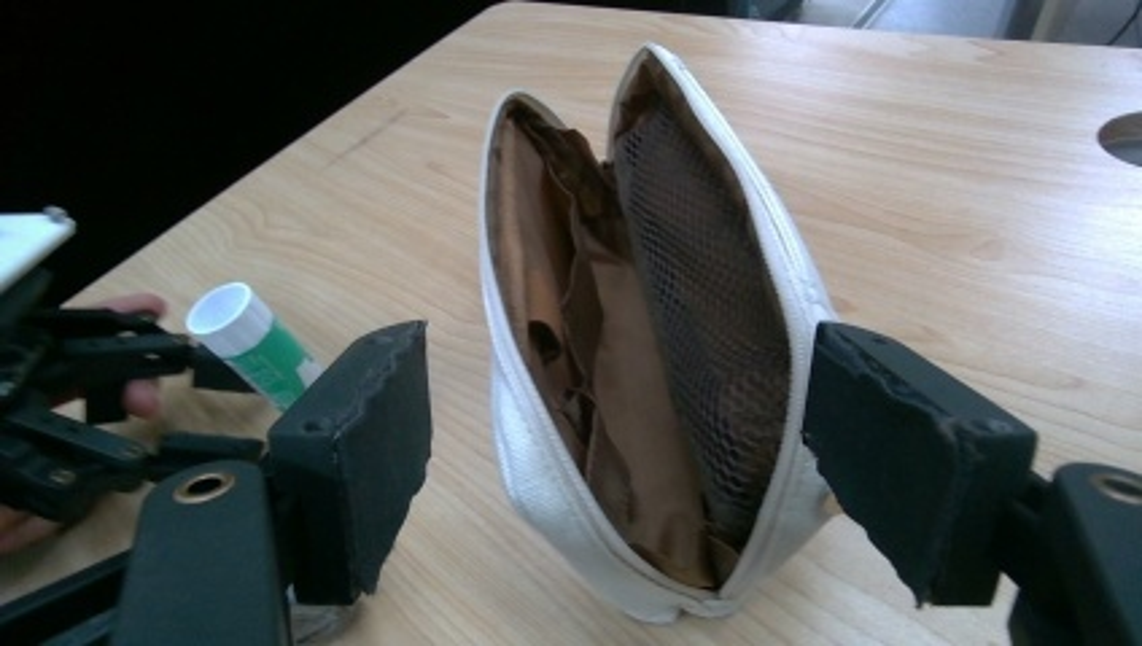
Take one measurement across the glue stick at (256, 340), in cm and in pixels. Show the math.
True span ≈ 2.3 cm
Endpoints: (233, 364), (277, 320)
Span in pixels = sqrt((277 - 233)^2 + (364 - 320)^2) = 62 px
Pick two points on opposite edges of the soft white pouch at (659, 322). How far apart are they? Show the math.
True span ≈ 20.7 cm
Endpoints: (641, 52), (679, 608)
Span in pixels = sqrt((679 - 641)^2 + (608 - 52)^2) = 557 px
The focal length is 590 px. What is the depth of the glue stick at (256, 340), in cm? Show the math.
Depth = focal length * true span / span in pixels = 590 * 2.3 / 62 = 21.9 cm
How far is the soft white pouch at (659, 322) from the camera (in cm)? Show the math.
Depth = focal length * true span / span in pixels = 590 * 20.7 / 557 = 21.9 cm
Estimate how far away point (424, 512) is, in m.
0.246
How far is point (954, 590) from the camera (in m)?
0.070
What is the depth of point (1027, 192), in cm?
28.2
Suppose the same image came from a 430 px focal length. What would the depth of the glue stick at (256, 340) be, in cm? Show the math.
Depth = focal length * true span / span in pixels = 430 * 2.3 / 62 = 16.0 cm
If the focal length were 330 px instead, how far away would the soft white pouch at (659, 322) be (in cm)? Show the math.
Depth = focal length * true span / span in pixels = 330 * 20.7 / 557 = 12.3 cm
